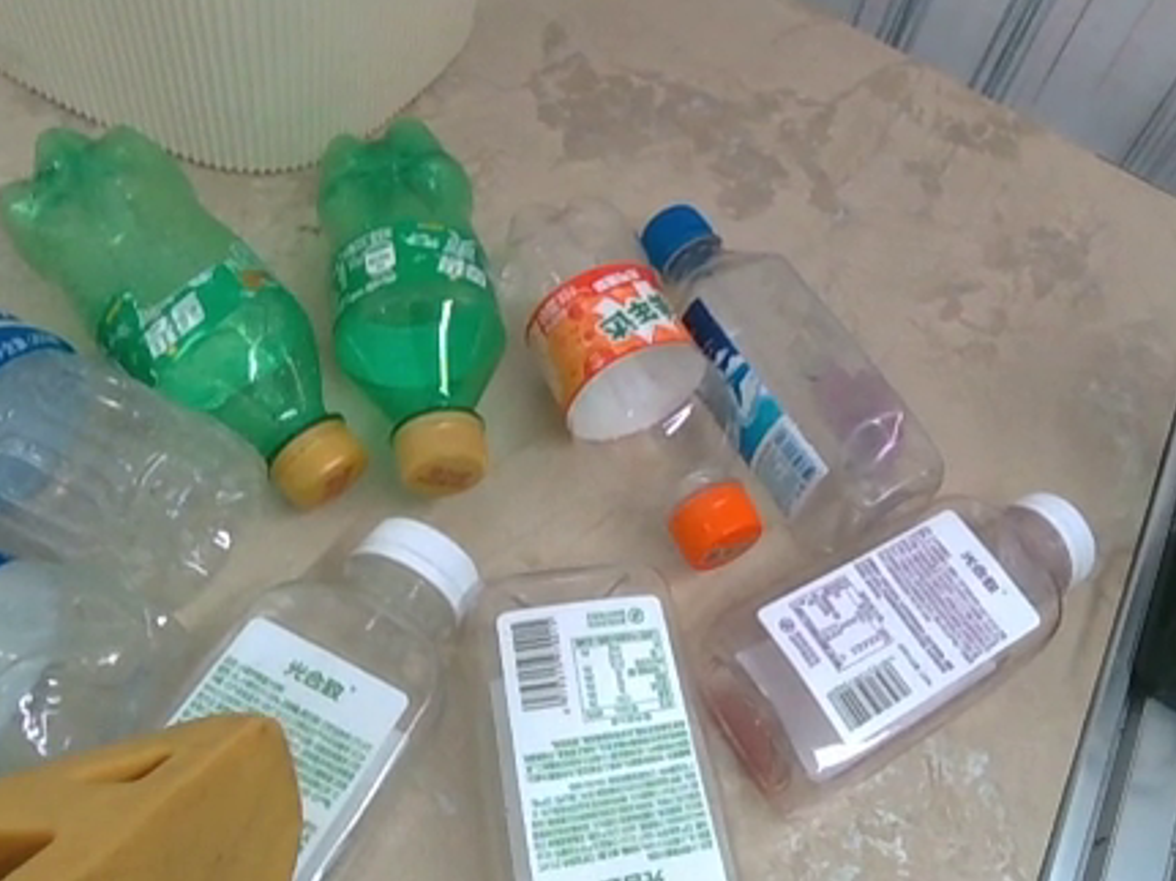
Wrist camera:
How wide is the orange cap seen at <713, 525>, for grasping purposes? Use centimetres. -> 3.0 centimetres
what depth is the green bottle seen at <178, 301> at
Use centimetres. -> 35.3 centimetres
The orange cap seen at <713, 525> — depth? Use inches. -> 14.3 inches
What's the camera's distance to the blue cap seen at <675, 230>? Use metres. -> 0.458 metres
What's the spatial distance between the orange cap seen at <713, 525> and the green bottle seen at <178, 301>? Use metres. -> 0.194 metres
